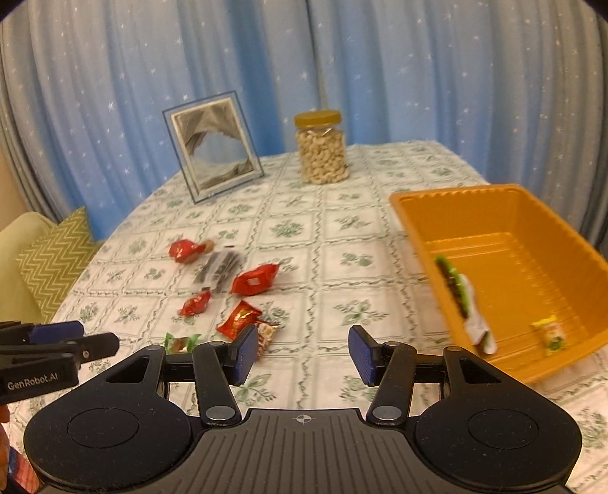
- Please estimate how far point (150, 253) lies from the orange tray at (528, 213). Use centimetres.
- About 59.4cm
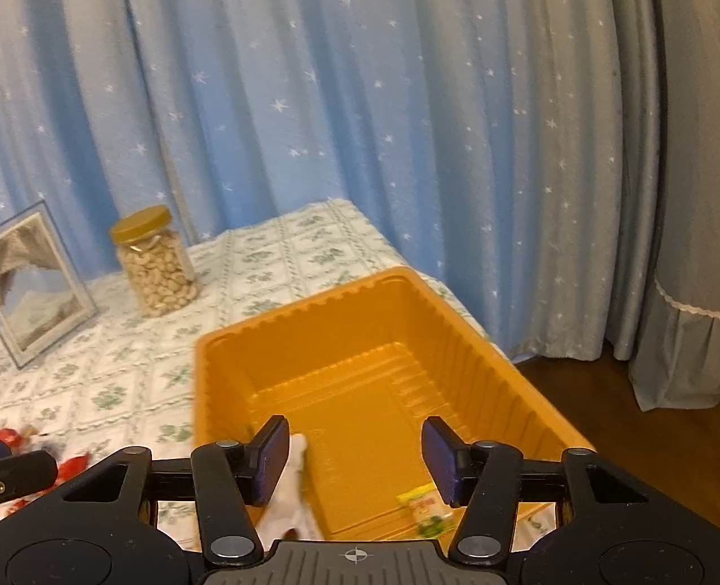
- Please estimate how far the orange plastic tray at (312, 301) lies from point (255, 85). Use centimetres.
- About 56.7cm
